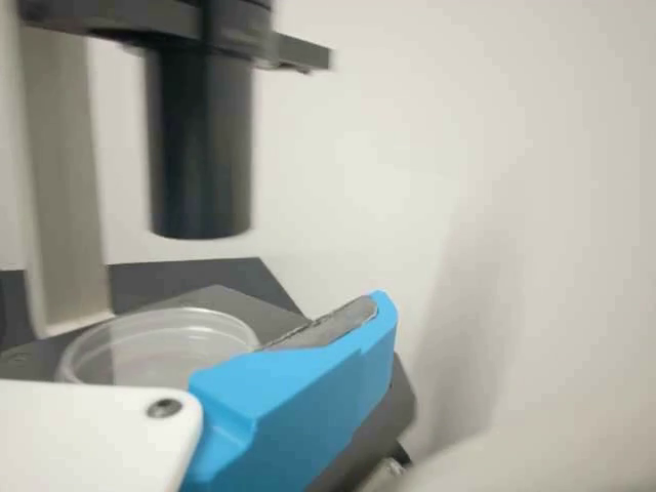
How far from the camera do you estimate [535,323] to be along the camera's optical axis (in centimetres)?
30.0

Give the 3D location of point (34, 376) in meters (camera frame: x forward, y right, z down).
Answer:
(0.217, -0.141, 0.063)

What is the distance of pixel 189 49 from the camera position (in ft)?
0.543

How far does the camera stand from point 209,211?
0.600 feet

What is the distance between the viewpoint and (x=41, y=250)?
27.3 centimetres

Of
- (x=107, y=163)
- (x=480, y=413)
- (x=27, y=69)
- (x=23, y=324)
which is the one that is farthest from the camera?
(x=107, y=163)

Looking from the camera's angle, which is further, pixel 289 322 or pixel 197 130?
pixel 289 322

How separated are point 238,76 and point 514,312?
0.795 ft

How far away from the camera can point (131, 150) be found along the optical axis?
90.1 centimetres

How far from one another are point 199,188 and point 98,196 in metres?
0.150

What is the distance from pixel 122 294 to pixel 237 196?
698 mm

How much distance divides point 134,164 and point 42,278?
0.693 m

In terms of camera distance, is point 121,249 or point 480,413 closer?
point 480,413

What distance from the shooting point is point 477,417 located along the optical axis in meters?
0.340

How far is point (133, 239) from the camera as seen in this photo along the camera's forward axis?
37.46 inches

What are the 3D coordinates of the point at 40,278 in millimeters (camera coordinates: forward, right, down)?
(277, -176, 20)

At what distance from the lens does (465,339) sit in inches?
13.78

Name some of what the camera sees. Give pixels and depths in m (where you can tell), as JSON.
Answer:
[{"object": "condenser tube", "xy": [199, 133], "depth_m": 0.175}, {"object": "dish", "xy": [154, 343]}]
